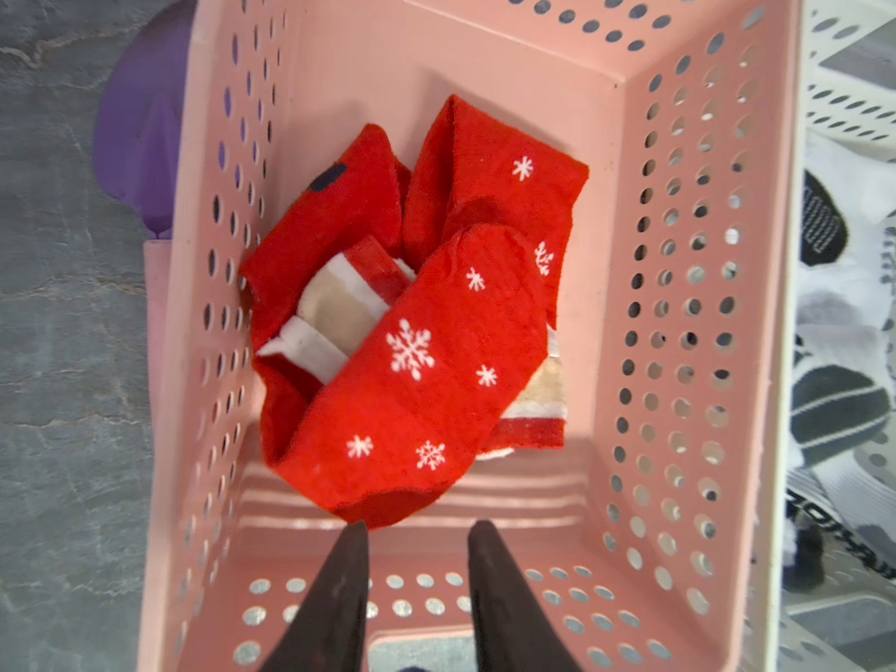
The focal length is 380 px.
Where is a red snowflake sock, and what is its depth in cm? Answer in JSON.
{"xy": [393, 430], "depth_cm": 15.7}
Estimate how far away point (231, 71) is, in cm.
11.1
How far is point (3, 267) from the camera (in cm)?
15.5
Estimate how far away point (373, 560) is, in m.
0.184
